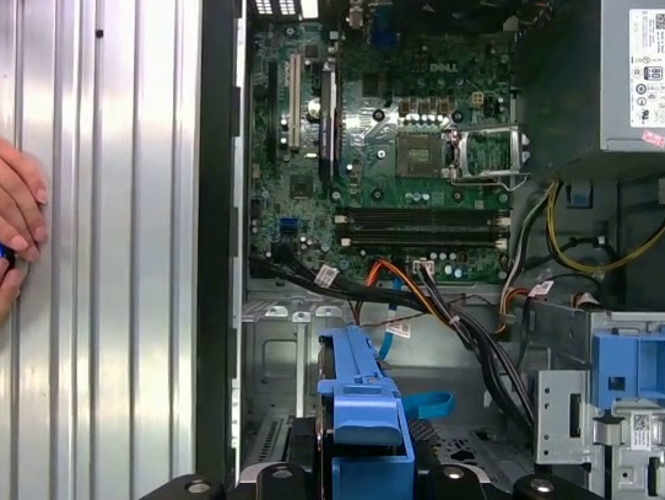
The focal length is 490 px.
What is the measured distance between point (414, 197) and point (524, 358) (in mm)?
170

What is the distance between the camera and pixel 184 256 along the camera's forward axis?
479 mm

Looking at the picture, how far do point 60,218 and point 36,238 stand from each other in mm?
30

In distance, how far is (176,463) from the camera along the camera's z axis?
474 millimetres

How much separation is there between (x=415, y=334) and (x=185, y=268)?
23.5 cm

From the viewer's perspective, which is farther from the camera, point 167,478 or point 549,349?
point 167,478

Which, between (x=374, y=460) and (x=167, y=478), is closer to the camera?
(x=374, y=460)

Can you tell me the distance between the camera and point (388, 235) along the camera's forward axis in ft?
1.482

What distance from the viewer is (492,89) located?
461mm

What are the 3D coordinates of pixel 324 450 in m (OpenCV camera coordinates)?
(-0.002, 0.055, 0.134)

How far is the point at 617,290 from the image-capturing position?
44.9cm

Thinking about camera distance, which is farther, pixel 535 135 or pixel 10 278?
pixel 10 278

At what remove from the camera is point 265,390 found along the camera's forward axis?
0.469m

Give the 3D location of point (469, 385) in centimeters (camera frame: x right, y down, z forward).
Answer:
(13.4, 13.2, 47.6)

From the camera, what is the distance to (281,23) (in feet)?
1.519

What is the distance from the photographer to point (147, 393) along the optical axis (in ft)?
1.563

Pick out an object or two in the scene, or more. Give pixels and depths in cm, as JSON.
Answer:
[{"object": "disk", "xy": [368, 433], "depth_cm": 12.7}, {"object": "latch", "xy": [649, 383], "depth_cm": 31.0}]

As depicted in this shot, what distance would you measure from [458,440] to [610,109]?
313 mm
